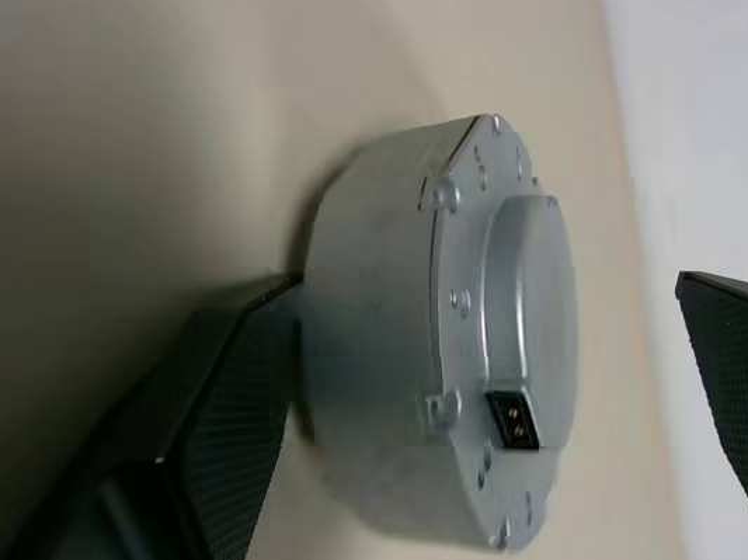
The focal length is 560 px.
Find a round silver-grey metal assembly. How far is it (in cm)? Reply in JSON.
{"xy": [441, 299], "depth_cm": 8.4}
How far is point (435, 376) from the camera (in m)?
0.083
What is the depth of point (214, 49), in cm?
9.7
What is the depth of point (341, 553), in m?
0.103
